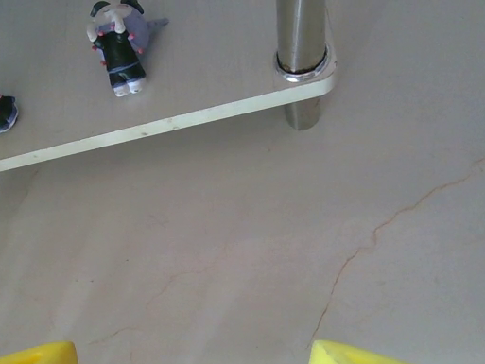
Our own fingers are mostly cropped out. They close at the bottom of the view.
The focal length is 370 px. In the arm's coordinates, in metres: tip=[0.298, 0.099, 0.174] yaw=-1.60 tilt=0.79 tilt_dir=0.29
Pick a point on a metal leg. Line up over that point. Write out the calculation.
Metal leg: pixel (300, 18)
Spot straight below the gripper: (266, 342)
Error right in the image: about 0.036 m
Error up in the image: about 0.151 m
Image right, in the arm's axes = (cos(yaw), sin(yaw)) = (cos(-1.60), sin(-1.60)) = (-0.029, -1.000)
Image up, in the arm's axes = (-sin(yaw), cos(yaw)) = (1.000, -0.029)
Move = error right * image right + error up * image up = 0.036 * (-0.029, -1.000) + 0.151 * (1.000, -0.029) = (0.150, -0.040) m
New position = tip + move = (0.298, 0.099) + (0.150, -0.040) = (0.448, 0.059) m
Distance to move = sqrt(0.150^2 + (-0.040)^2) = 0.155 m
Lined up before the move (within 0.02 m)? 0.155 >= 0.02, so no
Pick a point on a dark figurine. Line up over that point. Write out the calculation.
Dark figurine: pixel (119, 32)
Spot straight below the gripper: (266, 342)
Error right in the image: about -0.064 m
Error up in the image: about 0.174 m
Image right, in the arm's axes = (cos(yaw), sin(yaw)) = (cos(-1.60), sin(-1.60)) = (-0.029, -1.000)
Image up, in the arm's axes = (-sin(yaw), cos(yaw)) = (1.000, -0.029)
Move = error right * image right + error up * image up = -0.064 * (-0.029, -1.000) + 0.174 * (1.000, -0.029) = (0.176, 0.059) m
New position = tip + move = (0.298, 0.099) + (0.176, 0.059) = (0.474, 0.158) m
Distance to move = sqrt(0.176^2 + 0.059^2) = 0.186 m
Lined up before the move (within 0.02 m)? 0.186 >= 0.02, so no
